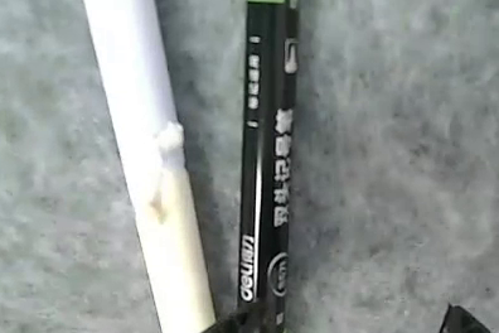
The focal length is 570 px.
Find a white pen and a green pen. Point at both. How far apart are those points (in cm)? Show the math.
White pen: at (151, 157), depth ≈ 11.6 cm
Green pen: at (265, 208), depth ≈ 11.9 cm
Offset in the image plane ≈ 2.5 cm
Depth offset = 11.9 - 11.6 = 0.3 cm
Straight-line distance = √(offset in the image plane² + depth offset²) = √(2.5² + 0.3²) = 2.5 cm
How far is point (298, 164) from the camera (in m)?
0.122
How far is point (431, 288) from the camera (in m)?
0.132
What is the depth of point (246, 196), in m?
0.119
